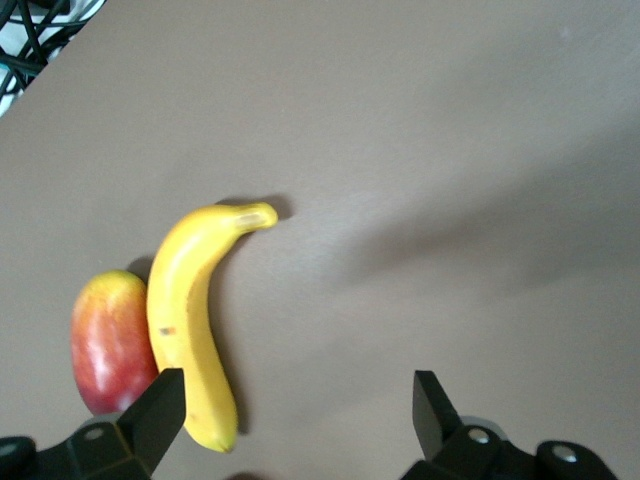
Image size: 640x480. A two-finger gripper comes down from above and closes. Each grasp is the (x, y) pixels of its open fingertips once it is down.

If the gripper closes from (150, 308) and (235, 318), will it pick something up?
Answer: Yes

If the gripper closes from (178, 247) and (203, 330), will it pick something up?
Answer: No

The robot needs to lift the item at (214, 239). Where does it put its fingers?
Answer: [[151, 257], [234, 297]]

